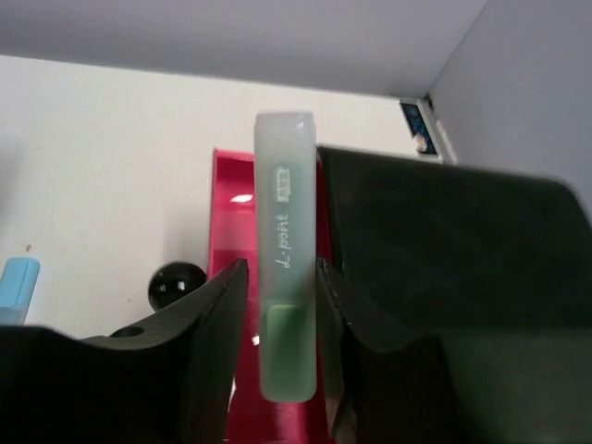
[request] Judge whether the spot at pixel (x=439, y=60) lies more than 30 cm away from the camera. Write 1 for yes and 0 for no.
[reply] 1
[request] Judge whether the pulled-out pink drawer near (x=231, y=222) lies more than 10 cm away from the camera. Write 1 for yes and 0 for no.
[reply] 1
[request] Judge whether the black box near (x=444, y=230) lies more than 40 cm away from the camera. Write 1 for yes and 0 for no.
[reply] 0
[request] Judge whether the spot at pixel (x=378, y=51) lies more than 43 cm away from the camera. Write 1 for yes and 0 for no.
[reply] 1
